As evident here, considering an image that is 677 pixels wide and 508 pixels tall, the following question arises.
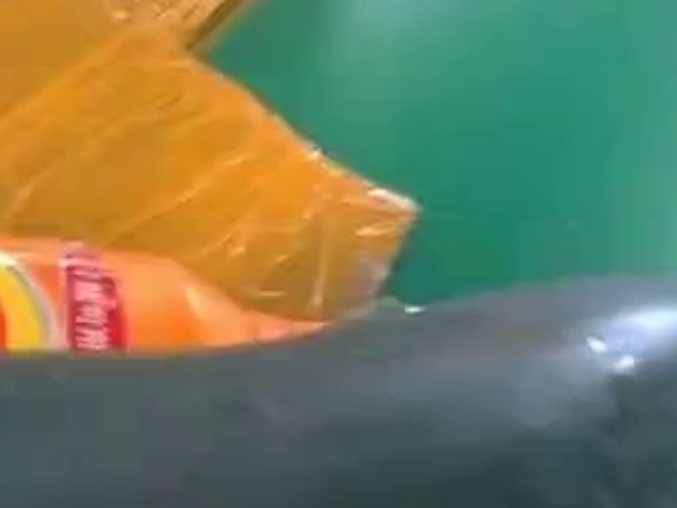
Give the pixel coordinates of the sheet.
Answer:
(46, 106)

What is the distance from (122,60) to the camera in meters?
0.332

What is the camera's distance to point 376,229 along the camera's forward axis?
13.11 inches

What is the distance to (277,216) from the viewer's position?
319 millimetres

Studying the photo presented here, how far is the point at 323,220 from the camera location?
325mm
